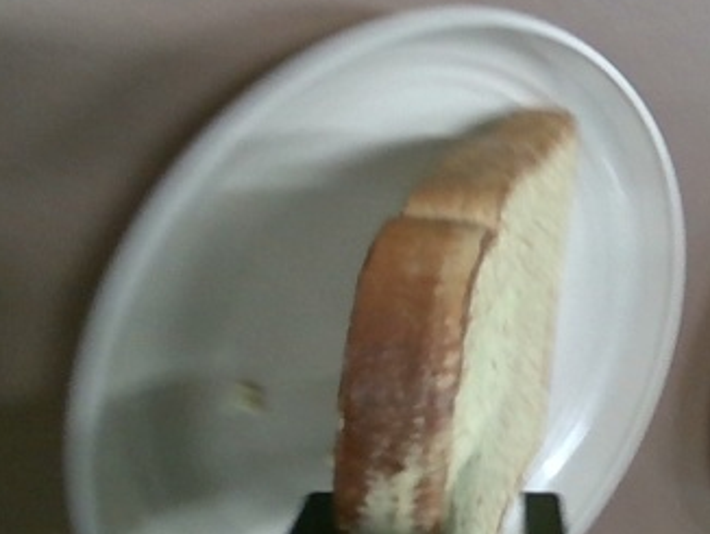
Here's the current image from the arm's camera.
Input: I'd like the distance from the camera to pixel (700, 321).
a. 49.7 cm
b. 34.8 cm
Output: b
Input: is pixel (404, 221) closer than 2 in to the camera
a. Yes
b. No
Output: b
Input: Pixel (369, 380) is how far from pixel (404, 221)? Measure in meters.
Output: 0.027 m
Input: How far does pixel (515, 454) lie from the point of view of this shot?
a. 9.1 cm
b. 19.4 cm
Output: b
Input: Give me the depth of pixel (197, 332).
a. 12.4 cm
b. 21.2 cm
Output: b
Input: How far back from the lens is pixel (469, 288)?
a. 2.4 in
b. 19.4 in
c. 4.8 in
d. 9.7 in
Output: c
